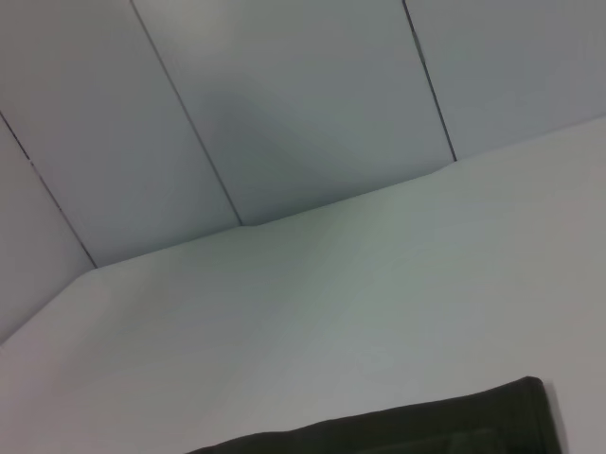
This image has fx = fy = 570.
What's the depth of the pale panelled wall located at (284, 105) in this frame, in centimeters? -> Close to 92.8 centimeters.
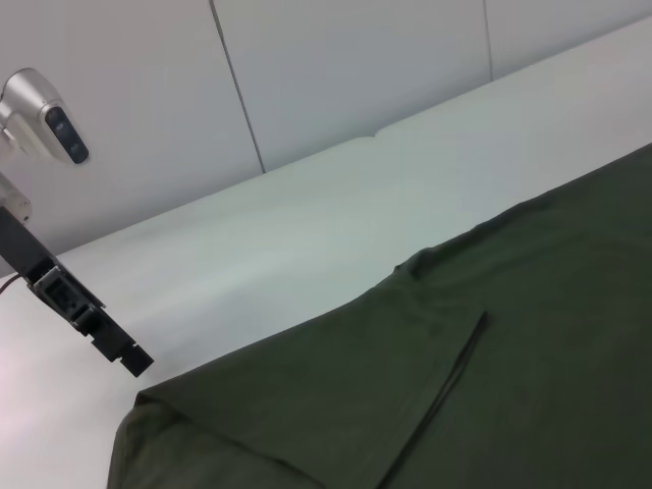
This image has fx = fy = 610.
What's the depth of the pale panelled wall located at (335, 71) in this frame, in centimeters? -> Close to 83.5 centimeters.
